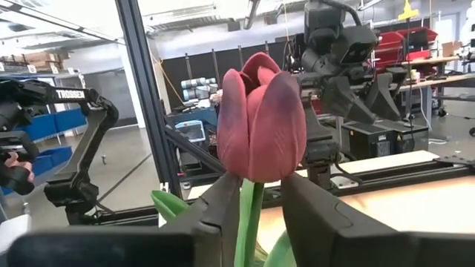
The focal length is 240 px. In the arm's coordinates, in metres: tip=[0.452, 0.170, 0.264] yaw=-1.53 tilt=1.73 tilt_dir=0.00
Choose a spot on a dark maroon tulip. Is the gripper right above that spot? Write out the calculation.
Dark maroon tulip: pixel (259, 127)
Spot straight below the gripper: below the image
Offset right in the image ≈ 0.002 m
Offset up in the image ≈ -0.015 m (measured parallel to the ground, though from here the point appears above the landing spot)
Image right, in the arm's axes = (cos(yaw), sin(yaw)) = (cos(-1.53), sin(-1.53)) = (0.041, -0.999)
Image up, in the arm's axes = (-sin(yaw), cos(yaw)) = (0.999, 0.041)
Move = offset right × image right + offset up × image up = 0.002 × (0.041, -0.999) + (-0.015) × (0.999, 0.041) = (-0.015, -0.003) m
New position = tip + move = (0.452, 0.170) + (-0.015, -0.003) = (0.437, 0.167) m
Distance to move = √((-0.015)² + (-0.003)²) = 0.015 m
Lined up (within 0.02 m)? 0.015 < 0.02, so yes
